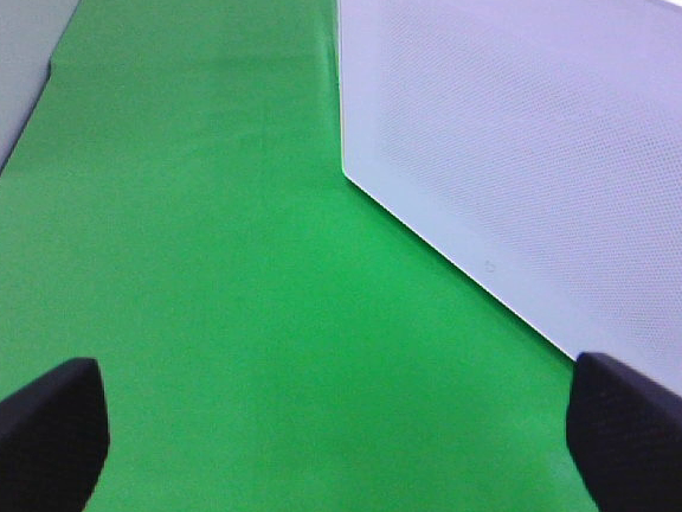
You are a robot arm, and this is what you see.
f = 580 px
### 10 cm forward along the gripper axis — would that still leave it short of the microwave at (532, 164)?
yes

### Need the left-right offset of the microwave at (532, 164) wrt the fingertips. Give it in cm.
right by 11.7

